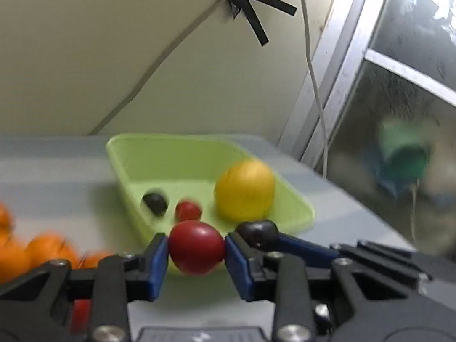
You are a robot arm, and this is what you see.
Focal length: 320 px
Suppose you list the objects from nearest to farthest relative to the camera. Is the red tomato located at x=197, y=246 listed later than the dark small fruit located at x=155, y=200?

no

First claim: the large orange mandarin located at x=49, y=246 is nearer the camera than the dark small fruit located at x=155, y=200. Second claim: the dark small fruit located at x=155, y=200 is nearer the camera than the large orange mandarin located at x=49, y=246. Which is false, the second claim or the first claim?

the second claim

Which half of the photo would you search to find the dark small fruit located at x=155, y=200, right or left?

left

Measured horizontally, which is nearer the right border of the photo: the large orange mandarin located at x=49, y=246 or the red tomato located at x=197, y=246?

the red tomato

